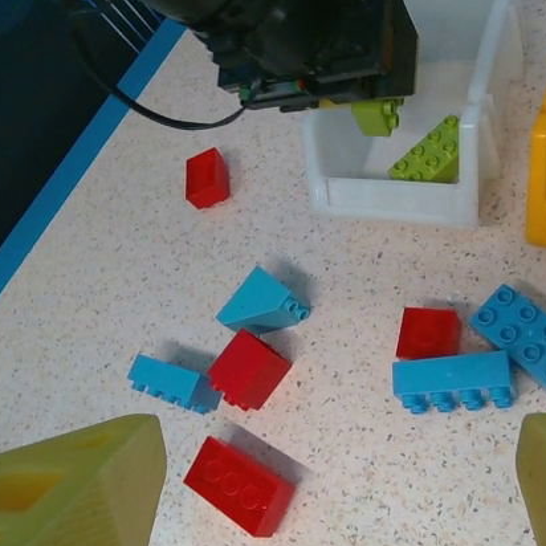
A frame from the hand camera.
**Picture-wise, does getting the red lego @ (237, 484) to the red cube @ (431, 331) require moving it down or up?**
Up

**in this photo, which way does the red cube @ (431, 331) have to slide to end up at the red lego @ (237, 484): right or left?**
Left

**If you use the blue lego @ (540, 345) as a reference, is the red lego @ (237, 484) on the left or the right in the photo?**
Left

